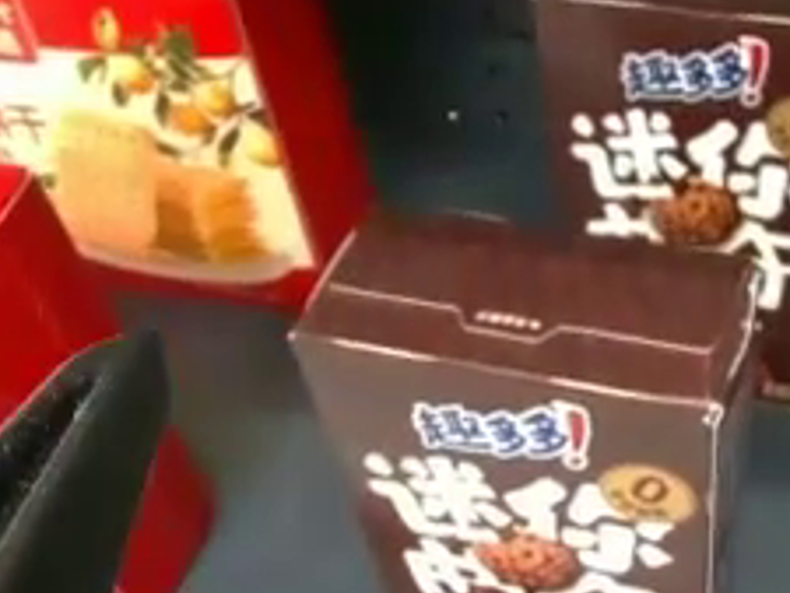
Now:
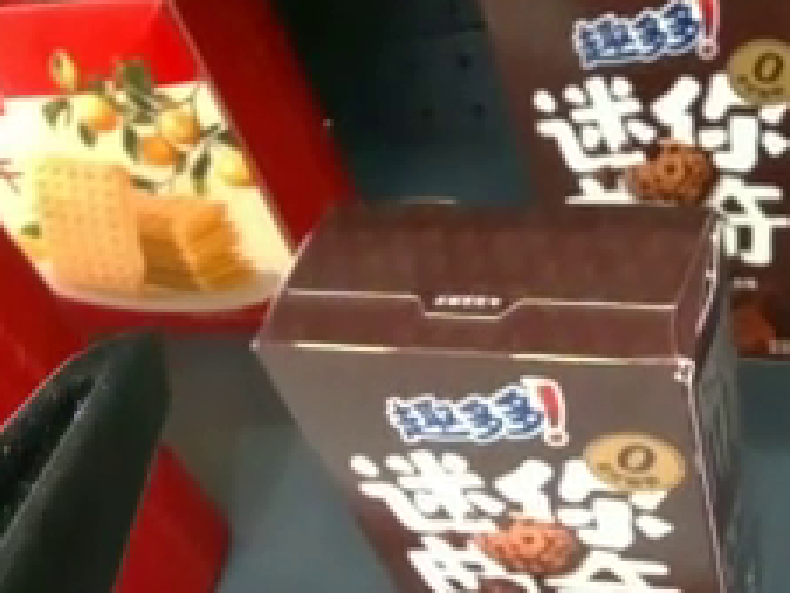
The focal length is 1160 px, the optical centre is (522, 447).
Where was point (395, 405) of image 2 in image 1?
[421, 410]
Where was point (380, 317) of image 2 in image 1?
[420, 324]
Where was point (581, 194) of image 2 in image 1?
[605, 219]
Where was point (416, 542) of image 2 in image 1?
[414, 542]
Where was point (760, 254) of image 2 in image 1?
[770, 299]
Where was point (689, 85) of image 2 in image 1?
[727, 130]
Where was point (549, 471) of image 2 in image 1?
[562, 492]
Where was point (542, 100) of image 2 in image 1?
[581, 123]
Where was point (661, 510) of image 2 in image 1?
[664, 542]
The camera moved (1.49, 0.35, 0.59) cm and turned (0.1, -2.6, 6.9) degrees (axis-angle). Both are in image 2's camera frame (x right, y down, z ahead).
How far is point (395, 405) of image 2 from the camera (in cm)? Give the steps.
In image 1: (421, 410)
Lens distortion: small
With the camera's turn undone = (421, 410) rotated by (-0.1, 2.6, -6.9) degrees = (470, 421)
Disparity in x = 470 − 395 = 75 px
Pixels from centre = 470 − 522 = -52 px
Depth = (focal length × move right − pixels from centre × move ahead) / disparity = (1160 × 1.49 − (-52) × 0.59) / 75 = (1728.4 − (-30.68)) / 75 = 1759.08 / 75 = 23.5 cm
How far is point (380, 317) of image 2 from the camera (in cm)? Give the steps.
In image 1: (420, 324)
Lens distortion: small
With the camera's turn undone = (420, 324) rotated by (-0.1, 2.6, -6.9) degrees = (459, 336)
Disparity in x = 459 − 380 = 79 px
Pixels from centre = 459 − 522 = -63 px
Depth = (focal length × move right − pixels from centre × move ahead) / disparity = (1160 × 1.49 − (-63) × 0.59) / 79 = (1728.4 − (-37.17)) / 79 = 1765.57 / 79 = 22.3 cm
